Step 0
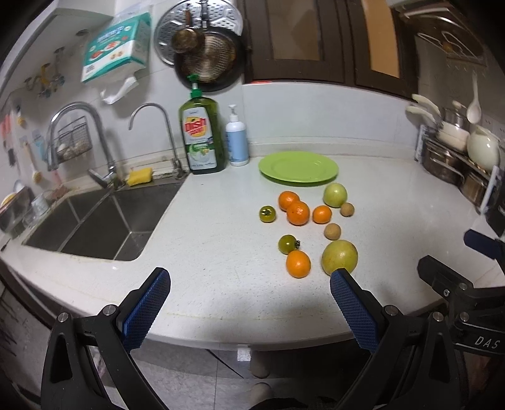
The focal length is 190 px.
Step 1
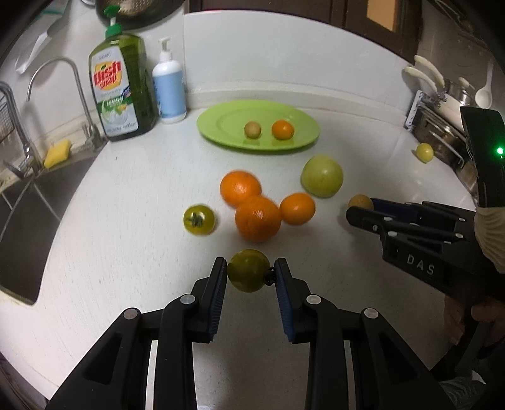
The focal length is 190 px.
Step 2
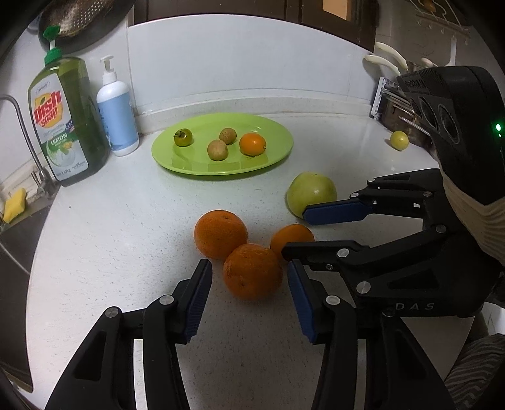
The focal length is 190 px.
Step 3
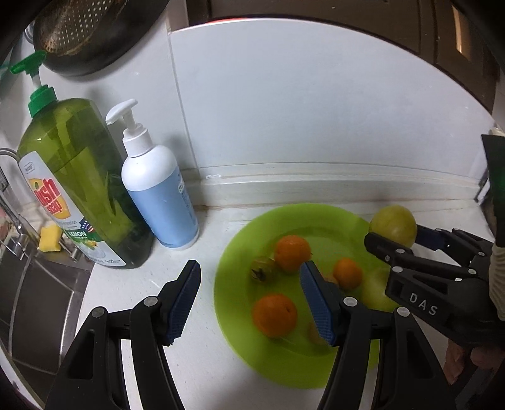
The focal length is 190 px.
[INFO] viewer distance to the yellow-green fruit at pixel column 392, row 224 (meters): 0.14
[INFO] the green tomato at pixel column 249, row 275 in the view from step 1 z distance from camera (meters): 0.11
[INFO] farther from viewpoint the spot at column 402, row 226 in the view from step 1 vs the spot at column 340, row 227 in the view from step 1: spot at column 340, row 227 in the view from step 1
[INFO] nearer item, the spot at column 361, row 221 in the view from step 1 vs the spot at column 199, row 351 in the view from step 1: spot at column 199, row 351 in the view from step 1
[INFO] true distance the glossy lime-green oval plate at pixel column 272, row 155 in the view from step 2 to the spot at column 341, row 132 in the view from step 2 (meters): 0.25
